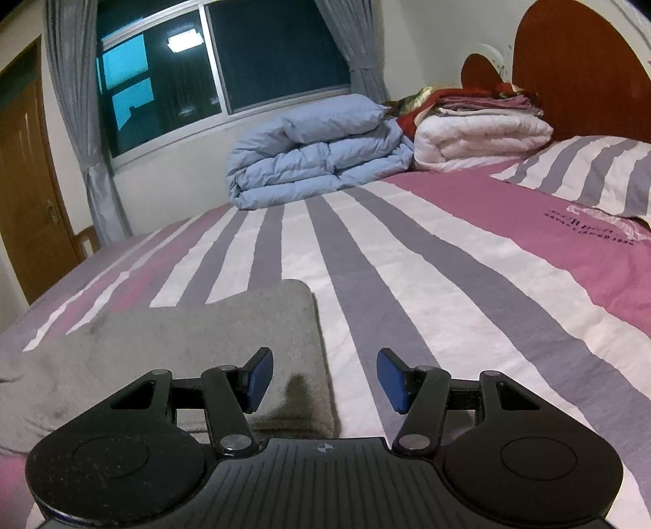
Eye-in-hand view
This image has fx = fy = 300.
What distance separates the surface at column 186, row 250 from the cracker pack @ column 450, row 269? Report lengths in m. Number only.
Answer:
no cracker pack visible
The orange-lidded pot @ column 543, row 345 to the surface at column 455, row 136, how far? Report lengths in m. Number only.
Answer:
orange-lidded pot not visible
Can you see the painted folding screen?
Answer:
no
